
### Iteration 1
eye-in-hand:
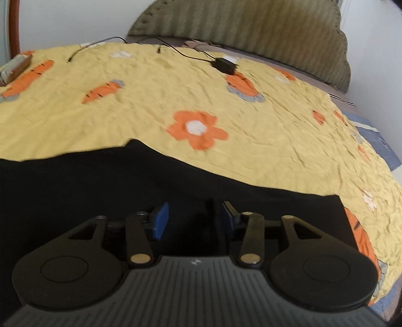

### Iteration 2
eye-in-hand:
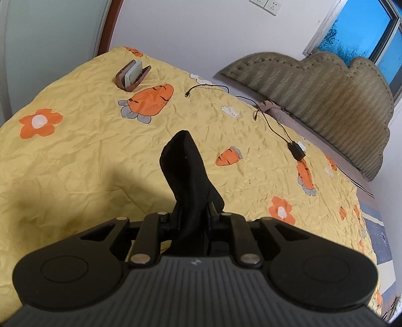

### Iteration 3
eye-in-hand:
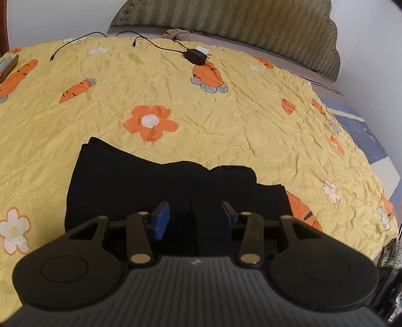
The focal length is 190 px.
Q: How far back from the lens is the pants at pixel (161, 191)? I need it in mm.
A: approximately 227 millimeters
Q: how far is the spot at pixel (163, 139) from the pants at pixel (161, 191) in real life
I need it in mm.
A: approximately 109 millimeters
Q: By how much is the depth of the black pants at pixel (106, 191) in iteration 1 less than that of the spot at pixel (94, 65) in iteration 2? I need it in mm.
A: 303 millimeters
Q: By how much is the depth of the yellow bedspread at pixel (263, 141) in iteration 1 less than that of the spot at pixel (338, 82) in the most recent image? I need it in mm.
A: 1173 millimeters
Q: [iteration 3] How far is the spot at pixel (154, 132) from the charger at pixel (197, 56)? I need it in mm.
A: approximately 349 millimeters
